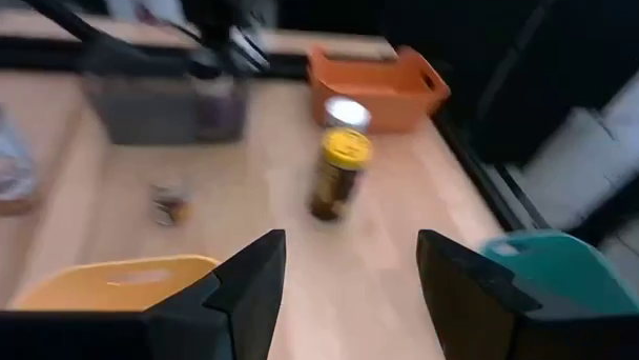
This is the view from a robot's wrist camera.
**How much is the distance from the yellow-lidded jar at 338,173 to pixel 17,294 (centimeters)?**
About 31 centimeters.

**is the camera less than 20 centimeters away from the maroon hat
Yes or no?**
No maroon hat in view.

